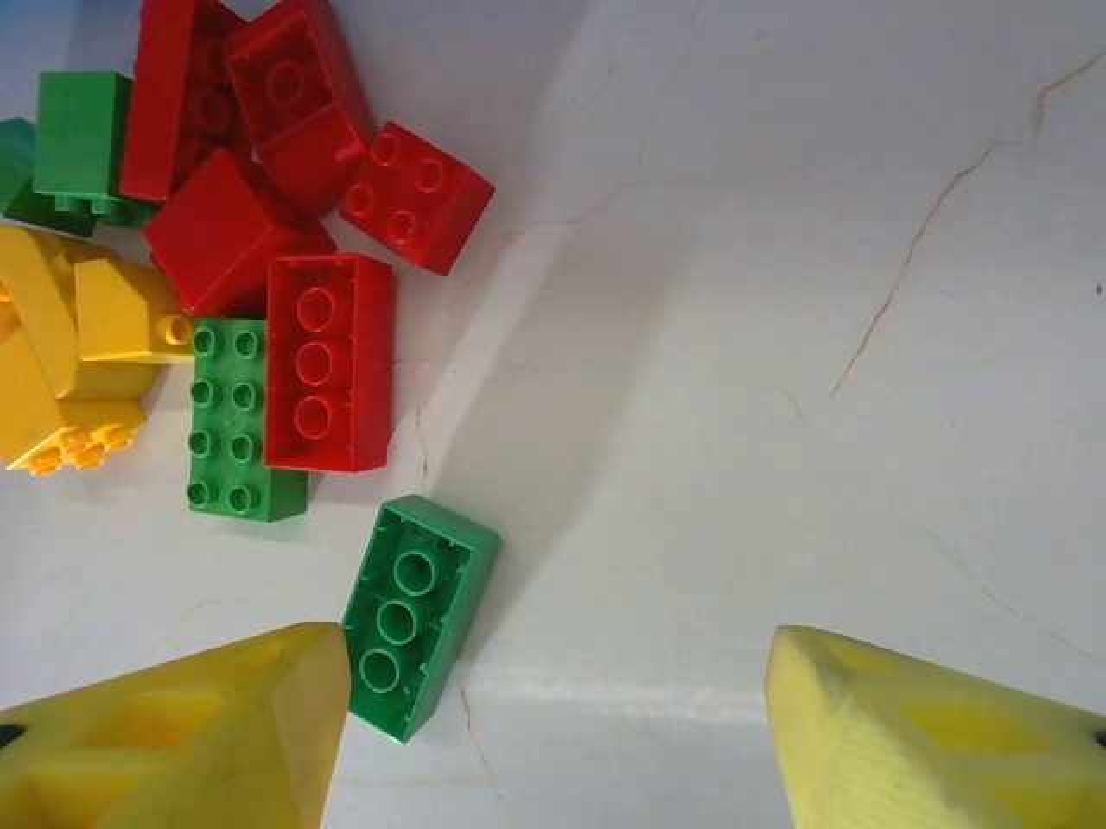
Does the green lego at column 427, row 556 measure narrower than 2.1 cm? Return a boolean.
false

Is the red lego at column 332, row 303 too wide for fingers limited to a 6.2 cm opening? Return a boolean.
false

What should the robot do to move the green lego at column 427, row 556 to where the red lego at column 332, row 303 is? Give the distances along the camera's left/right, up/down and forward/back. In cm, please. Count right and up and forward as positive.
[-2.9, +7.2, +0.7]

